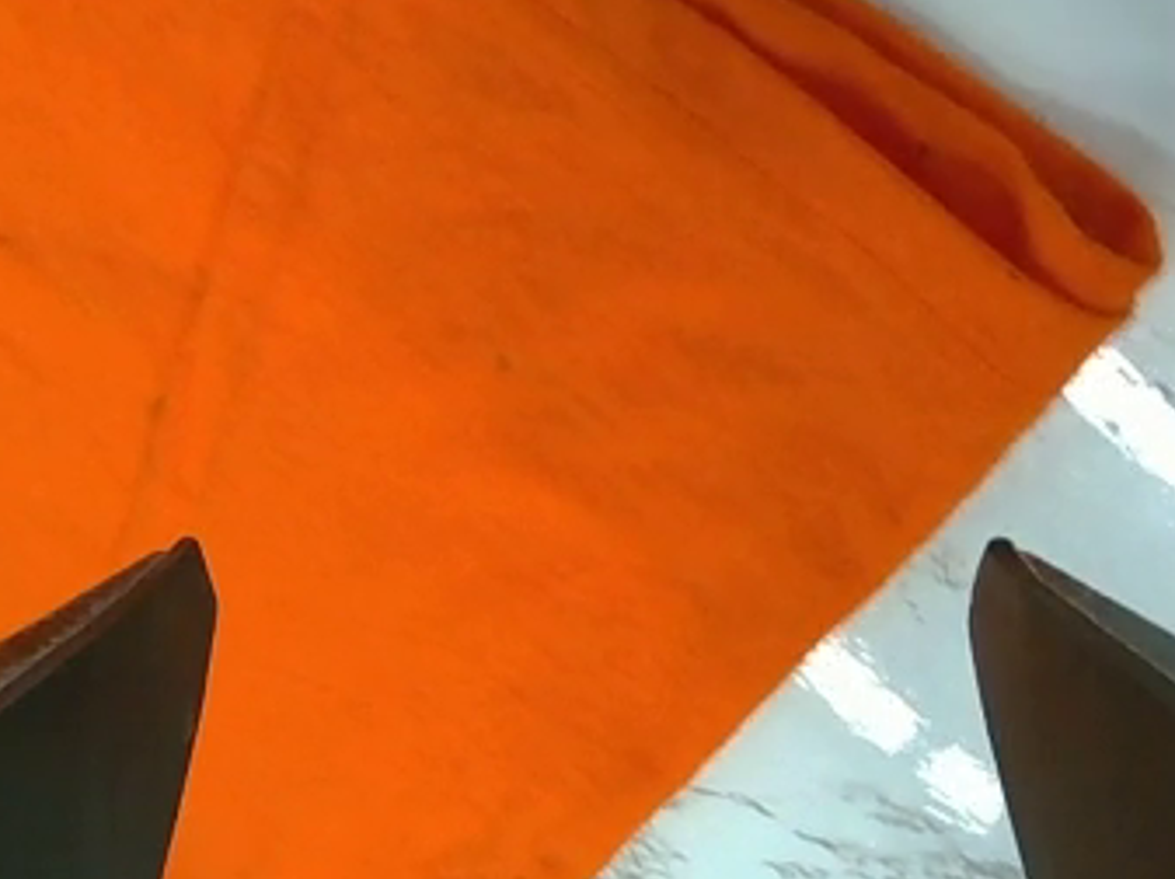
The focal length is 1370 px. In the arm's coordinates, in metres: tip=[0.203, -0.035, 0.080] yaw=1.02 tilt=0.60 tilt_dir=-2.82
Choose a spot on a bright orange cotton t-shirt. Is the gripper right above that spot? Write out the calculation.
Bright orange cotton t-shirt: pixel (134, 99)
Spot straight below the gripper: (800, 335)
Gap right in the image ≈ -0.127 m
Gap up in the image ≈ 0.019 m
Image right, in the arm's axes = (cos(yaw), sin(yaw)) = (cos(1.02), sin(1.02)) = (0.523, 0.852)
Image up, in the arm's axes = (-sin(yaw), cos(yaw)) = (-0.852, 0.523)
Move = gap right × image right + gap up × image up = -0.127 × (0.523, 0.852) + 0.019 × (-0.852, 0.523) = (-0.083, -0.098) m
New position = tip + move = (0.203, -0.035) + (-0.083, -0.098) = (0.120, -0.133) m
Length of the move = √((-0.083)² + (-0.098)²) = 0.128 m
Lined up (within 0.02 m)? 0.128 ≥ 0.02, so no
